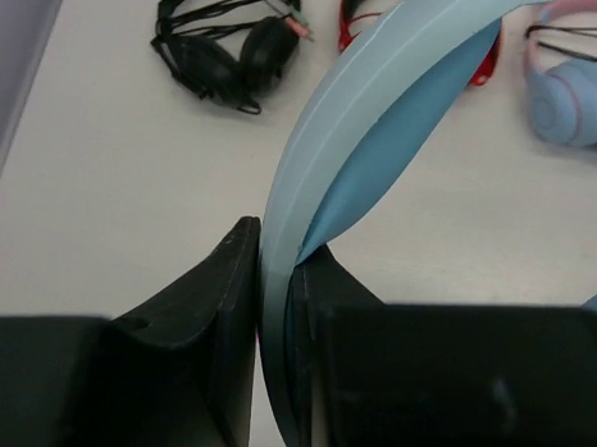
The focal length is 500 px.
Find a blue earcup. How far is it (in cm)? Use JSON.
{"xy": [570, 112], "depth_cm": 46.7}
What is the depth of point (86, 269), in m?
0.523
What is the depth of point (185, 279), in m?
0.097
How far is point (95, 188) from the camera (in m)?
0.551
